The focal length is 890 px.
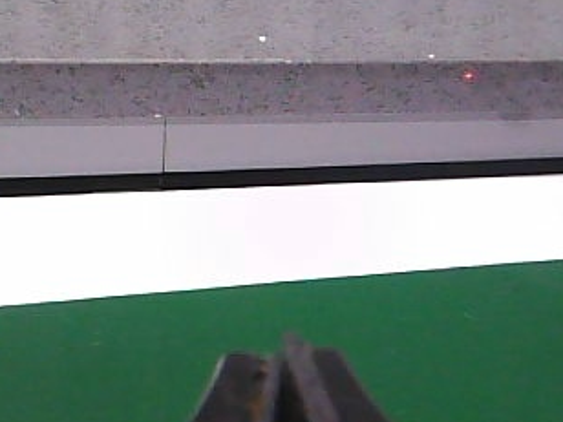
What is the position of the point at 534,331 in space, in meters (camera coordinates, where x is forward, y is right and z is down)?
(0.405, 0.114, 0.054)

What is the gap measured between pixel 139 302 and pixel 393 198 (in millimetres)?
259

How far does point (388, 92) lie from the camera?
58.4 cm

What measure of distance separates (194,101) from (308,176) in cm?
10.6

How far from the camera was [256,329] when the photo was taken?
393mm

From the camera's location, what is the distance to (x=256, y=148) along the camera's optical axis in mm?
604

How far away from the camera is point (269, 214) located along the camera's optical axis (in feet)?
1.919

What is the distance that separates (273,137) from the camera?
0.600 metres

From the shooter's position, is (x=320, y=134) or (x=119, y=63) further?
(x=320, y=134)

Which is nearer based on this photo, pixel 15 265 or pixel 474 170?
pixel 15 265

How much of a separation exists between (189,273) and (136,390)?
0.573 ft

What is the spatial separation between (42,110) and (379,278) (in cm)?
24.6

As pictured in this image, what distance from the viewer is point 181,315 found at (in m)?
0.398

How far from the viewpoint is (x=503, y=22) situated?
25.13 inches

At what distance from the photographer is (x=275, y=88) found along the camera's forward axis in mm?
567

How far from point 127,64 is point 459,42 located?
0.730ft

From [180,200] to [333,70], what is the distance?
0.433 feet

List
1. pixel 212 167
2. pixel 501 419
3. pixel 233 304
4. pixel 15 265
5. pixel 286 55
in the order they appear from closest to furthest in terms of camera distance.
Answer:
pixel 501 419, pixel 233 304, pixel 15 265, pixel 286 55, pixel 212 167

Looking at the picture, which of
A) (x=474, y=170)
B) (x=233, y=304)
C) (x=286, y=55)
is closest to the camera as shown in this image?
(x=233, y=304)

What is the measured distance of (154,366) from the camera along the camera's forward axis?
0.370m

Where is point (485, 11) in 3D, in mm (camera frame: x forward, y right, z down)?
(652, 148, -145)

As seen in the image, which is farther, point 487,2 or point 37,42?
point 487,2

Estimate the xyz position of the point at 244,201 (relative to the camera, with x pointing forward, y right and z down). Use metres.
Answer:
(0.596, -0.025, -0.006)
